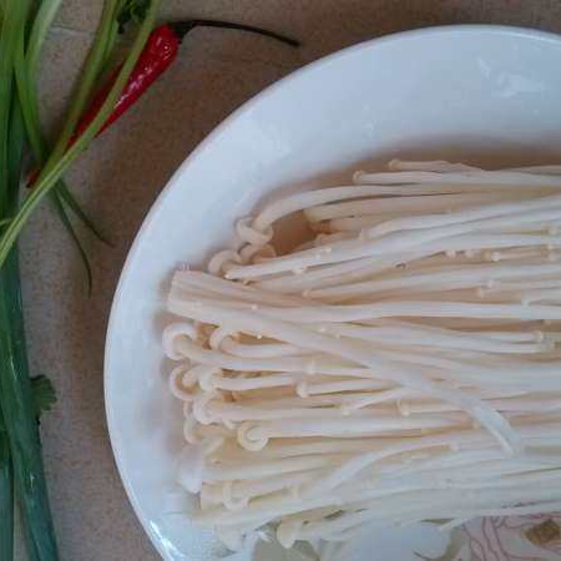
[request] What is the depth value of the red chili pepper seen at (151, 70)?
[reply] 10.5 inches.
